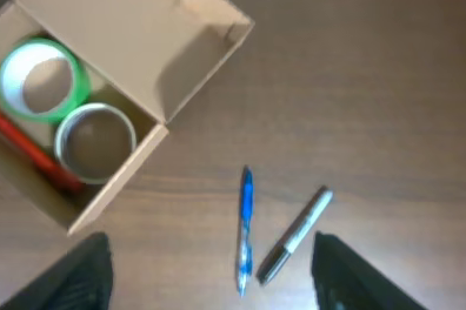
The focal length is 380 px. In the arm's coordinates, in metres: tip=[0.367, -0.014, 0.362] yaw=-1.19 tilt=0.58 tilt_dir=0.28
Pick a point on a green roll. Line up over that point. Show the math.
Green roll: at (44, 87)
Where the gripper would land: (194, 186)
Error right in the picture ≈ -0.186 m
Error up in the picture ≈ 0.117 m
Picture right, in the arm's axes = (cos(yaw), sin(yaw)) = (cos(-1.19), sin(-1.19)) = (0.372, -0.928)
Picture up, in the arm's axes = (-sin(yaw), cos(yaw)) = (0.928, 0.372)
Move = error right · picture right + error up · picture up = -0.186 · (0.372, -0.928) + 0.117 · (0.928, 0.372) = (0.039, 0.216) m
New position = tip + move = (0.367, -0.014) + (0.039, 0.216) = (0.406, 0.202) m
Distance to move = √(0.039² + 0.216²) = 0.219 m
Lined up to begin with (within 0.02 m)? 0.219 ≥ 0.02, so no
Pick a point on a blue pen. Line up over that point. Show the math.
Blue pen: at (247, 182)
Where the gripper would land: (194, 186)
Error right in the picture ≈ 0.063 m
Error up in the picture ≈ 0.005 m
Picture right, in the arm's axes = (cos(yaw), sin(yaw)) = (cos(-1.19), sin(-1.19)) = (0.372, -0.928)
Picture up, in the arm's axes = (-sin(yaw), cos(yaw)) = (0.928, 0.372)
Move = error right · picture right + error up · picture up = 0.063 · (0.372, -0.928) + 0.005 · (0.928, 0.372) = (0.028, -0.057) m
New position = tip + move = (0.367, -0.014) + (0.028, -0.057) = (0.395, -0.071) m
Distance to move = √(0.028² + (-0.057)²) = 0.064 m
Lined up to begin with (within 0.02 m)? 0.064 ≥ 0.02, so no
